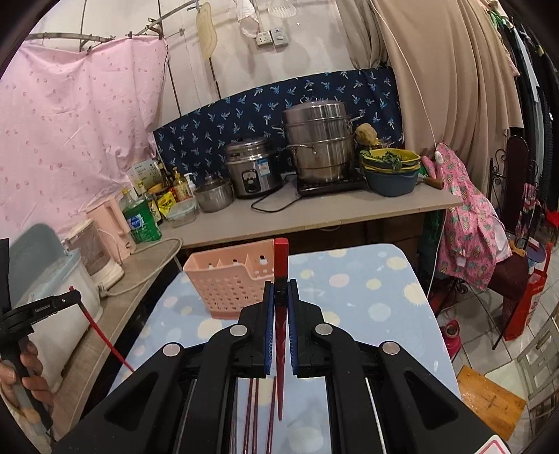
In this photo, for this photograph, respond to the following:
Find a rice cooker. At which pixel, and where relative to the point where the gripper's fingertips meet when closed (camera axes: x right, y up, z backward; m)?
[252, 173], offset (-0.126, 0.303, -0.781)

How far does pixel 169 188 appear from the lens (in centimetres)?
106.9

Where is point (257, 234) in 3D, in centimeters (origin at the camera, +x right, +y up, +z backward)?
(-7.6, 0.0, -69.8)

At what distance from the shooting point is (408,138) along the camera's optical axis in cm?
87.7

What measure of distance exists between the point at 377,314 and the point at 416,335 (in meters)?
0.091

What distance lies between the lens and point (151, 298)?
1.924 feet

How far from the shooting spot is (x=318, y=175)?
0.821m

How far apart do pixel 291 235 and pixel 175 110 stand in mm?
1121

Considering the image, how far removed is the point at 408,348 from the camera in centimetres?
28.2

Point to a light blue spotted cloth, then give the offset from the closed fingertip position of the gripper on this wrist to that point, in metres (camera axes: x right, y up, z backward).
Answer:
(377, 297), offset (0.198, -0.092, -0.272)

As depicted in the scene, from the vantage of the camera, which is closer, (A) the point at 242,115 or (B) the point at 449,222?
(B) the point at 449,222

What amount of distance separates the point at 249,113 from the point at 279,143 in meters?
0.237

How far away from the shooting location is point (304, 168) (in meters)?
0.833

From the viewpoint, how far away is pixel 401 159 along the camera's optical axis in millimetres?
647

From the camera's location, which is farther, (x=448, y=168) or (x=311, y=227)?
(x=448, y=168)

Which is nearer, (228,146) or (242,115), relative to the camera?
(228,146)

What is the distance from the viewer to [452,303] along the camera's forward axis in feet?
3.194

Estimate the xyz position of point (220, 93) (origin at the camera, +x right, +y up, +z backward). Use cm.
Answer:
(-35.7, 83.8, -105.0)

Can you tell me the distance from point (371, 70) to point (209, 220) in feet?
3.688
